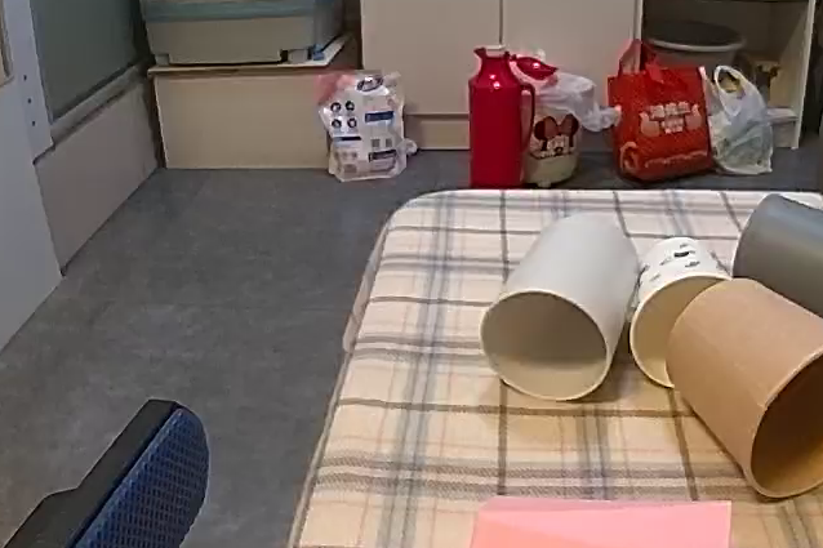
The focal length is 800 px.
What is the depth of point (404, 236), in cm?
58.9
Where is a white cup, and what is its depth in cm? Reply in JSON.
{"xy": [557, 322], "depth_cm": 42.2}
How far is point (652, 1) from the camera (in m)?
2.106
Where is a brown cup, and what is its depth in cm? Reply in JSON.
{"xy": [743, 386], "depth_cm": 33.8}
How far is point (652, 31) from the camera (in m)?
2.111
